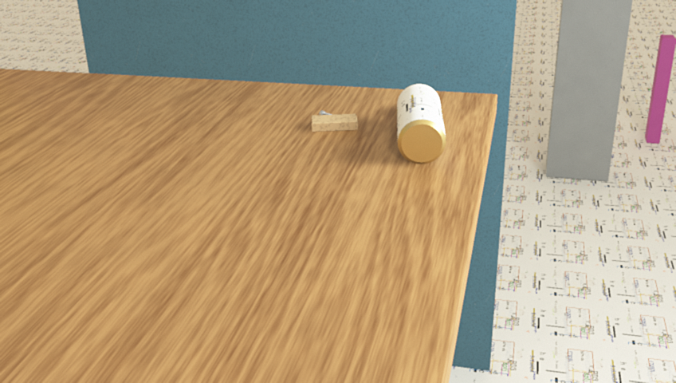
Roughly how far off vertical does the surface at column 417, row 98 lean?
approximately 83°
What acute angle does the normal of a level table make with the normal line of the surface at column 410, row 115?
approximately 29°
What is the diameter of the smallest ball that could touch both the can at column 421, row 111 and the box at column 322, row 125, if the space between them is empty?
approximately 5.0 cm
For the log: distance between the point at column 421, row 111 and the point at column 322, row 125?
approximately 14.7 cm
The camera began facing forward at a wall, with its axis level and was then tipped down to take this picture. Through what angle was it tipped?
approximately 25°
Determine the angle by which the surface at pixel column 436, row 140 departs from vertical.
approximately 0°
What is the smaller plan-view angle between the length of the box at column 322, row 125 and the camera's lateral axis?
approximately 3°
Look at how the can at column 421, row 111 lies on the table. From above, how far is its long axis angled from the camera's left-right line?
approximately 86°
